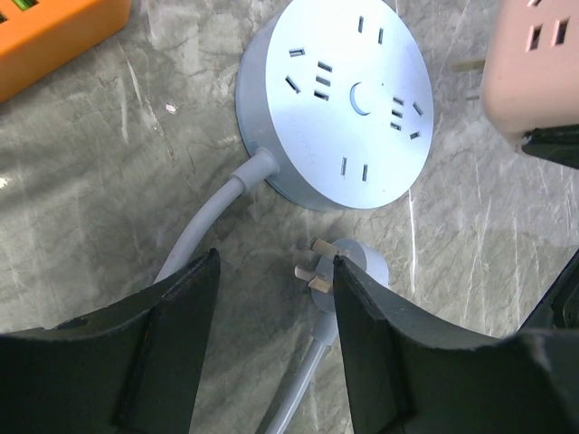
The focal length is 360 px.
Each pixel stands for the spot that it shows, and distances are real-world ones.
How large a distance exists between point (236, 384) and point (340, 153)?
0.114m

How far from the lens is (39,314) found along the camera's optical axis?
0.122 meters

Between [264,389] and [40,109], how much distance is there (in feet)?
0.486

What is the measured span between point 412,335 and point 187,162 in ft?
0.374

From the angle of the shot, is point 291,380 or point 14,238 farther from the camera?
point 291,380

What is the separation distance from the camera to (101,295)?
0.132 meters

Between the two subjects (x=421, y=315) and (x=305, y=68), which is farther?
(x=305, y=68)

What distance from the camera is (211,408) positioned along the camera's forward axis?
15.5 cm

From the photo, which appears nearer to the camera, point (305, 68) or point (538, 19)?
point (538, 19)

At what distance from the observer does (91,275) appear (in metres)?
0.130

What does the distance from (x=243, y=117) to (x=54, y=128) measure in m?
0.070

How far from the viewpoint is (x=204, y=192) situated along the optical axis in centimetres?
15.2

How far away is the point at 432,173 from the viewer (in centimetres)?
23.1

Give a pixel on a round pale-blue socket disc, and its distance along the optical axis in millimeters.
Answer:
[338,99], 152 millimeters

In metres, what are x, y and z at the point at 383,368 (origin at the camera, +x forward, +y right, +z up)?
(0.073, 0.020, -0.031)

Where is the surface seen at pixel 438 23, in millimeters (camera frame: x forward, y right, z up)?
(233, 100, 130)

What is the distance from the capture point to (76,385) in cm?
5.5

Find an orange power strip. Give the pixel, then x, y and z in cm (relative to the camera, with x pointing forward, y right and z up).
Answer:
(54, 33), at (10.2, -6.8, 5.4)

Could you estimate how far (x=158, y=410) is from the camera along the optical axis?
0.282 feet
